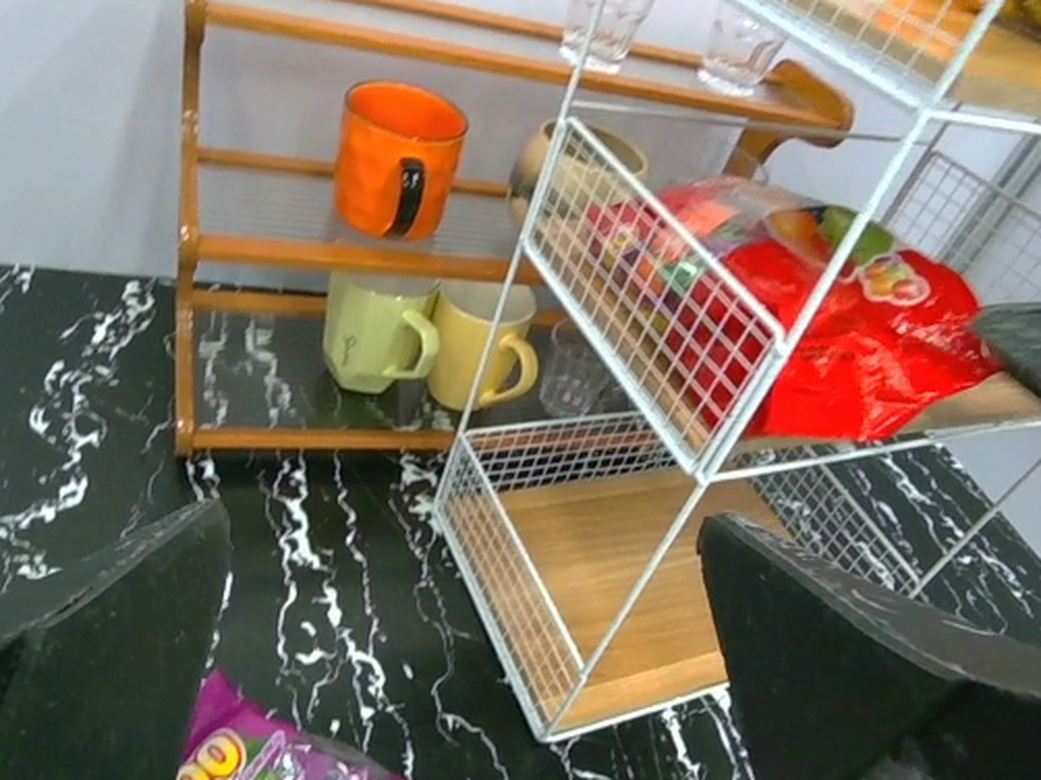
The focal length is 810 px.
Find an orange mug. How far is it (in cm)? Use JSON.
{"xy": [403, 131], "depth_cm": 58.3}
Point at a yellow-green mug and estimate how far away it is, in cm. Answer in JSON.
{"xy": [380, 335], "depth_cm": 61.6}
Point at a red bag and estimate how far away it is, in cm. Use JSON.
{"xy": [886, 349], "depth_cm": 35.2}
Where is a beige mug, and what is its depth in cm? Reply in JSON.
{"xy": [467, 303], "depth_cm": 63.4}
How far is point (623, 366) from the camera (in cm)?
39.4
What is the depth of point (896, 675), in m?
0.08
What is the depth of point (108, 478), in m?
0.56
